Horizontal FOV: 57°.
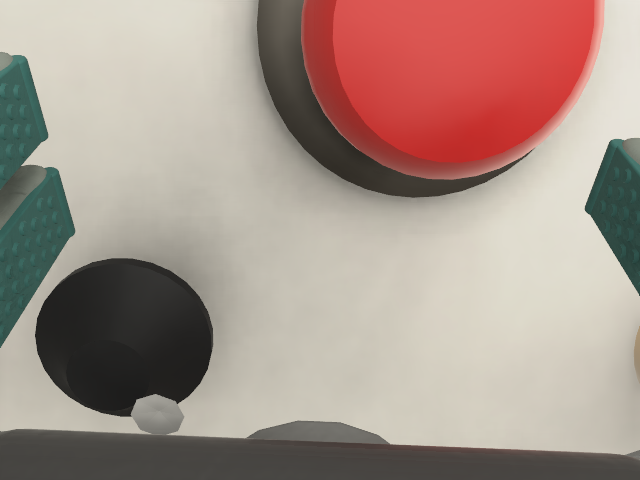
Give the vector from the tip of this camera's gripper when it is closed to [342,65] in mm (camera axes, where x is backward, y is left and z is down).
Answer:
(-30, -5, -30)

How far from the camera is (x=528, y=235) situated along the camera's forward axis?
0.773 ft

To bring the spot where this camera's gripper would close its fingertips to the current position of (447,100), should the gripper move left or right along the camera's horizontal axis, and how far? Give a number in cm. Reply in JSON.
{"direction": "right", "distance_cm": 3.5}

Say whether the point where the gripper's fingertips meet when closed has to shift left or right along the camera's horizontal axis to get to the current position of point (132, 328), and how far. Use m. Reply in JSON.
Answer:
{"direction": "left", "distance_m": 0.056}

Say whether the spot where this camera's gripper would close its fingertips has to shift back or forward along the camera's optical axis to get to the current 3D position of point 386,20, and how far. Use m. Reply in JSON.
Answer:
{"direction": "forward", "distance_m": 0.026}

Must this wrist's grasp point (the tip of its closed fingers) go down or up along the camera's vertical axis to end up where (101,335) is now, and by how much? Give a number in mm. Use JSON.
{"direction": "down", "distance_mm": 45}

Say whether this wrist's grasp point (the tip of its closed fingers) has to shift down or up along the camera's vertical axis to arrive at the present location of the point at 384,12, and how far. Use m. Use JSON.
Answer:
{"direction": "up", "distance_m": 0.043}

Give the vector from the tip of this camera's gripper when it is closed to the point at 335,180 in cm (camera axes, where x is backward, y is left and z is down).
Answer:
(-9.2, -0.5, -0.5)

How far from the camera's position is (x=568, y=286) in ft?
0.801

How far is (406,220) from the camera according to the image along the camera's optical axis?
0.230 m

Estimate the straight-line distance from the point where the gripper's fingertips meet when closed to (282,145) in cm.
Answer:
8.9

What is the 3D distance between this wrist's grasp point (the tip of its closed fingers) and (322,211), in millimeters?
96

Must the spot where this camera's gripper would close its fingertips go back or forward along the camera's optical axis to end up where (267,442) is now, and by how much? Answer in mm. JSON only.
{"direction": "back", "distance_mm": 108}

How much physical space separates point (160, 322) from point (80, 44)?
10.1 cm

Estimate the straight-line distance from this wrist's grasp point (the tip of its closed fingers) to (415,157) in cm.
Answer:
4.8

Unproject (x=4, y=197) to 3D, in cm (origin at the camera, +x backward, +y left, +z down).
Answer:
(-12.2, 6.5, -0.9)

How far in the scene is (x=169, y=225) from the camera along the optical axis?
22.5 centimetres

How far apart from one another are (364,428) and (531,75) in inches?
6.56

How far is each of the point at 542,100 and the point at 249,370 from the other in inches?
6.12

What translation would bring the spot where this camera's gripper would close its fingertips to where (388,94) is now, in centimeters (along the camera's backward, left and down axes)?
(-3.2, -1.8, -2.3)
